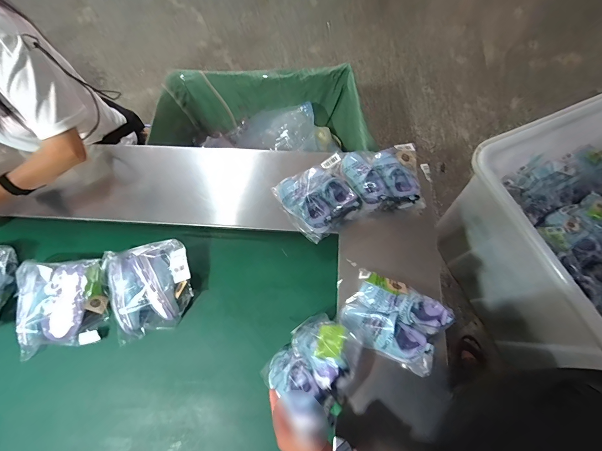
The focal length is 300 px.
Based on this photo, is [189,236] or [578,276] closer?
[189,236]

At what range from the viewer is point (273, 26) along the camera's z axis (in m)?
2.043

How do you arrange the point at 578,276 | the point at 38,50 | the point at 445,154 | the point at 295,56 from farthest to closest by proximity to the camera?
the point at 295,56, the point at 445,154, the point at 578,276, the point at 38,50

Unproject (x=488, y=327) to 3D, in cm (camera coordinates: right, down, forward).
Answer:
(85.5, 46.6, 134.7)

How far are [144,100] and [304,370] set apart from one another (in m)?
1.959

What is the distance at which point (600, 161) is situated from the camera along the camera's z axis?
126.0 cm

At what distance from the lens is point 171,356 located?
71.2cm

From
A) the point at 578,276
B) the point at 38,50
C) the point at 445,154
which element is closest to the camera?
the point at 38,50

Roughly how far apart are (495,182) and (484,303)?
64.9 cm

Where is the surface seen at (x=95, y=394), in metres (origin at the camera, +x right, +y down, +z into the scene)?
(-0.488, 0.402, 0.701)

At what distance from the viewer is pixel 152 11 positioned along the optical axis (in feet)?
7.081

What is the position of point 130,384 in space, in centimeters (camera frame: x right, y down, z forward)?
(-39.8, 37.1, 69.0)

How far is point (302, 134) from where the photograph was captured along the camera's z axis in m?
1.169

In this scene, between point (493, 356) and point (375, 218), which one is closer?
point (375, 218)

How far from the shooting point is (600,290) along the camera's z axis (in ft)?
3.502

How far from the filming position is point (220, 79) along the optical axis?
110.5cm

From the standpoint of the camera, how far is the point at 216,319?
73.3 centimetres

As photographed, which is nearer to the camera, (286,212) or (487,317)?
(286,212)

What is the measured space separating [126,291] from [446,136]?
70.88 inches

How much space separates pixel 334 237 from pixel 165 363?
1.672 ft

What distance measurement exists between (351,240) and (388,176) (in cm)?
18.6

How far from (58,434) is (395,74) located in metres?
2.203

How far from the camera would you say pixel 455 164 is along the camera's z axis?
5.649 ft
